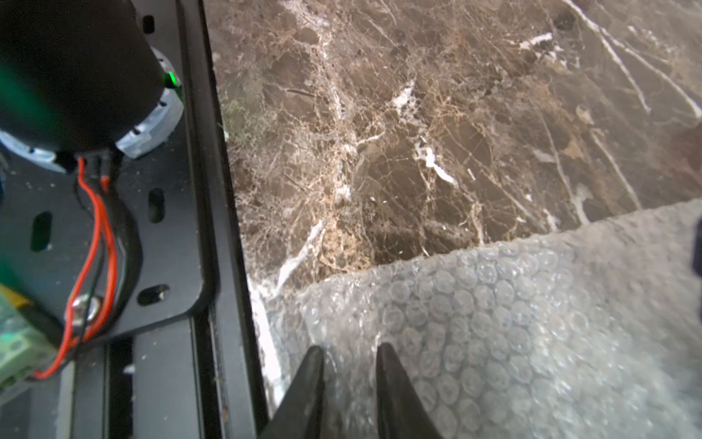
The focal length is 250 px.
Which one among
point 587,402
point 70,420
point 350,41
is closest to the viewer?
point 70,420

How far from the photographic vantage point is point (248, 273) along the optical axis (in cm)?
10.8

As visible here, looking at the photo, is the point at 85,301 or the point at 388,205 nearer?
the point at 85,301

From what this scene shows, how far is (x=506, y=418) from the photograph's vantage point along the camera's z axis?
9.8 centimetres

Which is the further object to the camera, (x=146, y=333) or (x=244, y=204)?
(x=244, y=204)

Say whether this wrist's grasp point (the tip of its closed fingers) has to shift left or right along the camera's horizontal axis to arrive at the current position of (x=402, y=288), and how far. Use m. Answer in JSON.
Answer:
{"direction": "right", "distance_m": 0.023}

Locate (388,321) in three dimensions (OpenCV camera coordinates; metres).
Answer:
(0.017, 0.042, 0.106)

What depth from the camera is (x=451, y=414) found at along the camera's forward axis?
3.80 inches

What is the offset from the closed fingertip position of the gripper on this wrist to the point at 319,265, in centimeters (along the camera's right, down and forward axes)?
(-1.5, -3.0, 1.8)

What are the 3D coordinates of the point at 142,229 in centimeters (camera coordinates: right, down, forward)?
(-8.3, 0.4, 9.8)

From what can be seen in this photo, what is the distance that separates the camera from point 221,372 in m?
0.094

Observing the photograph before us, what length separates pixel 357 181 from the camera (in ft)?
0.430

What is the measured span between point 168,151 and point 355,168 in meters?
0.089

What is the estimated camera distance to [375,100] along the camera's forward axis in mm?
154

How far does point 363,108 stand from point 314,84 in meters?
0.034

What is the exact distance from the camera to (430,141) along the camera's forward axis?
5.77 inches

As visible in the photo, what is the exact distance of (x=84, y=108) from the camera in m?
0.089

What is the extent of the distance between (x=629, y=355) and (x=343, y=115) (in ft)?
0.583

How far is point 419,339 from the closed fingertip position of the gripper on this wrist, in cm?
3.1

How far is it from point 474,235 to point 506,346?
4.9cm

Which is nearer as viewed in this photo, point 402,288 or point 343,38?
point 402,288

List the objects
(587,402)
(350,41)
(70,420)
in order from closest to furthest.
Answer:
(70,420), (587,402), (350,41)

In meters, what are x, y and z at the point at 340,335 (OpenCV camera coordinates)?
(-0.004, 0.046, 0.102)

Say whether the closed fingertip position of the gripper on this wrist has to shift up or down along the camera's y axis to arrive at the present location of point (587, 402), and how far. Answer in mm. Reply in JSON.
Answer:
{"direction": "down", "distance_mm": 22}

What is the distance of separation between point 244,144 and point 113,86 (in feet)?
0.172

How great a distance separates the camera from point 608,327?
114 mm

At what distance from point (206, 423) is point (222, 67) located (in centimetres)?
16.9
